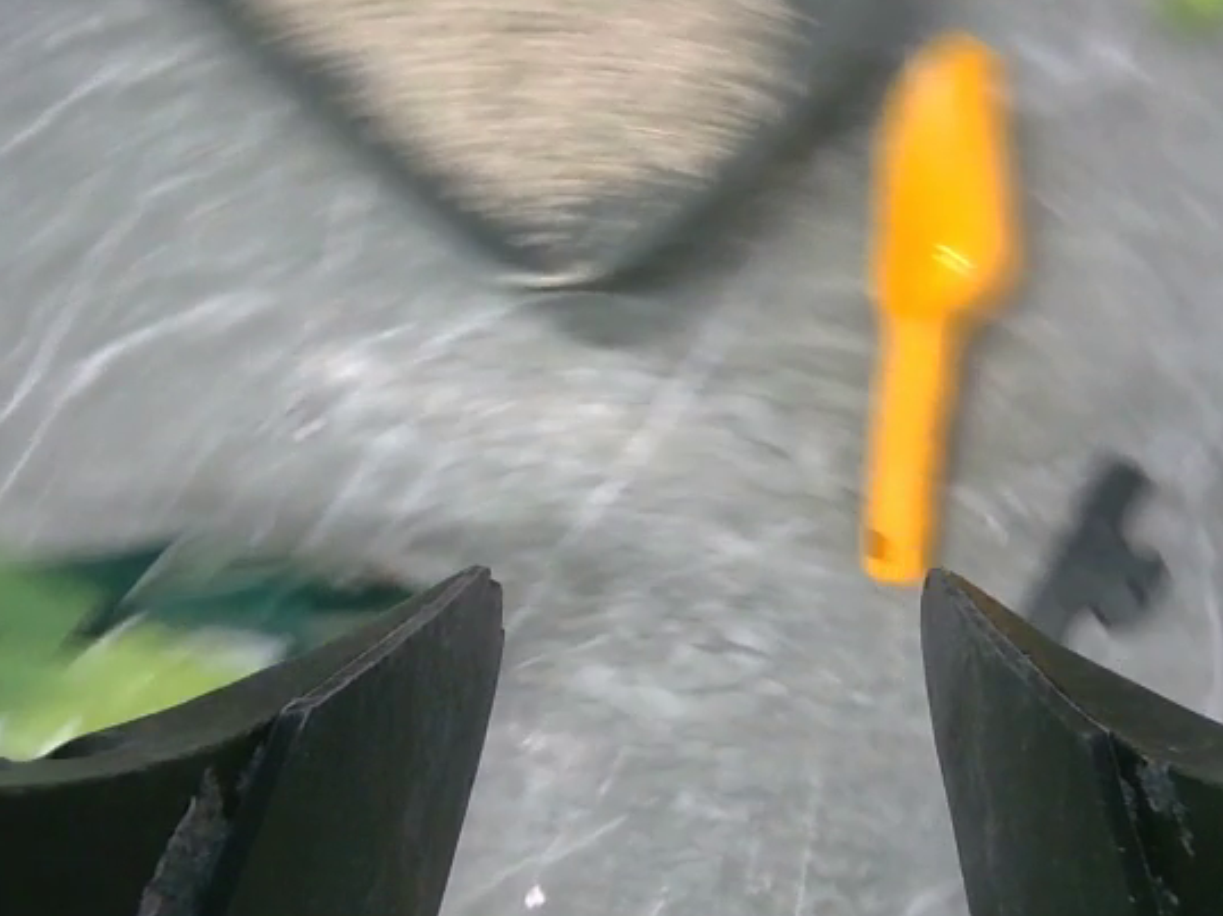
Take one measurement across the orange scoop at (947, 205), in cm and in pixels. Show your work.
Physical span ≈ 18.9 cm
Endpoints: (938, 482), (953, 36)
Apparent span = √((953 - 938)² + (482 - 36)²) = 446 px
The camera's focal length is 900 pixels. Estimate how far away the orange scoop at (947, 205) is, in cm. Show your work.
Distance = focal length × physical span / apparent span = 900 × 18.9 / 446 = 38.1 cm
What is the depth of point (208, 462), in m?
0.434
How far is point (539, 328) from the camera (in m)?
0.425
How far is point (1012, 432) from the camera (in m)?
0.402
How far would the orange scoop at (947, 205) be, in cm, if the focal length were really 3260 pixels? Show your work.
Distance = focal length × physical span / apparent span = 3260 × 18.9 / 446 = 138.1 cm
